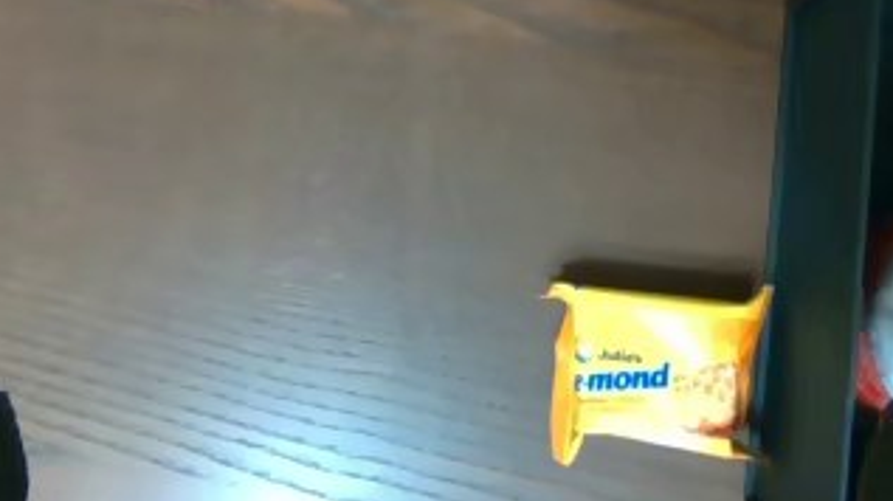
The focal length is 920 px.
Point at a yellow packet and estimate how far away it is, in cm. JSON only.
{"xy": [657, 347], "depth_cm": 30.3}
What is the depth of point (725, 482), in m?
0.322
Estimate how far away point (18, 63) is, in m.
0.367
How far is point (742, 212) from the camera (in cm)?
33.1
